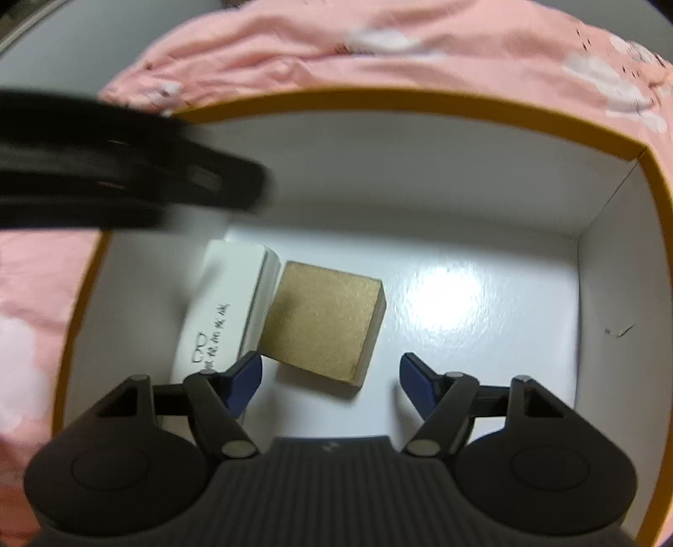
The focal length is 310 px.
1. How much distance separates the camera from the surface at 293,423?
About 7.6 in from the camera.
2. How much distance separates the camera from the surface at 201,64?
About 11.8 in from the camera.
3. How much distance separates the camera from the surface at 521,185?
About 6.4 in from the camera.
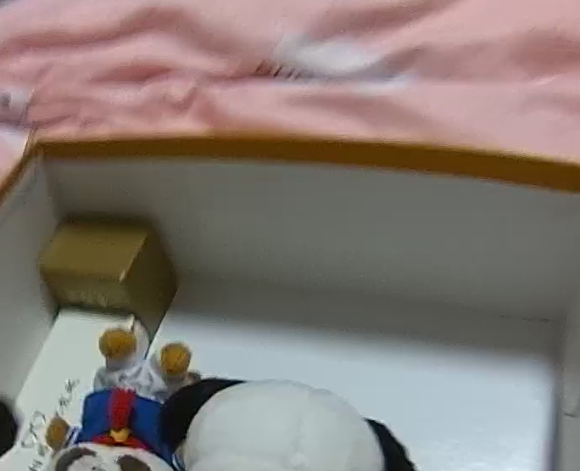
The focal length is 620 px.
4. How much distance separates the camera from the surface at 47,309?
About 13.9 in from the camera.
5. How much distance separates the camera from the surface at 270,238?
About 13.8 in from the camera.
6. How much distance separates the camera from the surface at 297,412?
About 9.8 in from the camera.
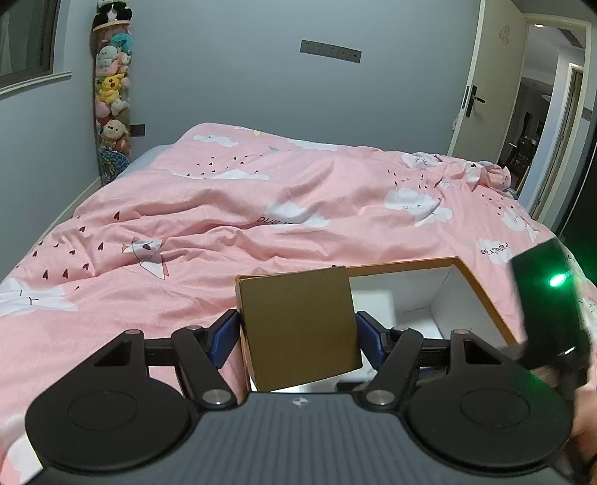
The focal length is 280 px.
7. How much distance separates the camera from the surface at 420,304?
About 15.6 in from the camera.
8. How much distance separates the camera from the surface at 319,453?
About 1.7 in from the camera.
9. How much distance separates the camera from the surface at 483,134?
About 67.9 in from the camera.
